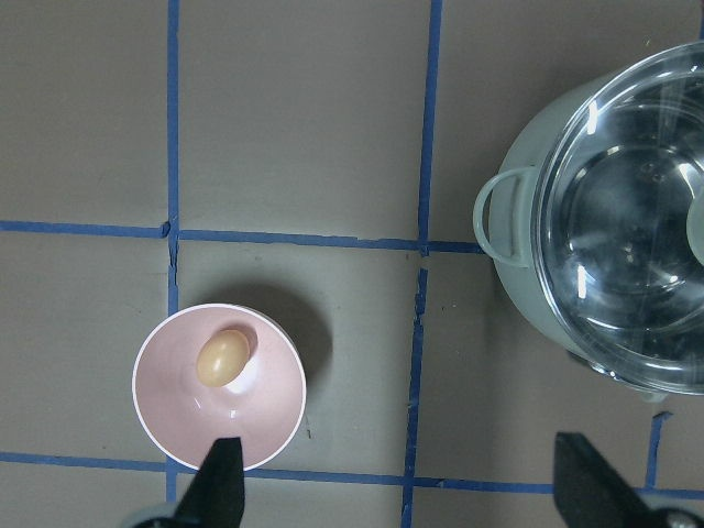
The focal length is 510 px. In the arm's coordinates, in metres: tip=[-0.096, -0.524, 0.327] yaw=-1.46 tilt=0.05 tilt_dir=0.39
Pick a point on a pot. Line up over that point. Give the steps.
Pot: pixel (592, 241)
Where the gripper would land: (375, 302)
Offset right in the image ≈ 0.187 m
Offset up in the image ≈ 0.057 m
Image right, in the arm's axes = (cos(yaw), sin(yaw)) = (cos(-1.46), sin(-1.46)) = (0.111, -0.994)
Image up, in the arm's axes = (-sin(yaw), cos(yaw)) = (0.994, 0.111)
Move = offset right × image right + offset up × image up = 0.187 × (0.111, -0.994) + 0.057 × (0.994, 0.111) = (0.077, -0.180) m
New position = tip + move = (-0.096, -0.524) + (0.077, -0.180) = (-0.019, -0.704) m
Distance to move = √(0.077² + (-0.180)²) = 0.196 m
Already lined up (within 0.02 m)? 0.196 ≥ 0.02, so no
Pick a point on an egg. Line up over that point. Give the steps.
Egg: pixel (223, 356)
Where the gripper would land: (375, 302)
Offset right in the image ≈ -0.138 m
Offset up in the image ≈ -0.042 m
Image right, in the arm's axes = (cos(yaw), sin(yaw)) = (cos(-1.46), sin(-1.46)) = (0.111, -0.994)
Image up, in the arm's axes = (-sin(yaw), cos(yaw)) = (0.994, 0.111)
Move = offset right × image right + offset up × image up = -0.138 × (0.111, -0.994) + (-0.042) × (0.994, 0.111) = (-0.057, 0.133) m
New position = tip + move = (-0.096, -0.524) + (-0.057, 0.133) = (-0.153, -0.391) m
Distance to move = √((-0.057)² + 0.133²) = 0.145 m
Already lined up (within 0.02 m)? 0.145 ≥ 0.02, so no
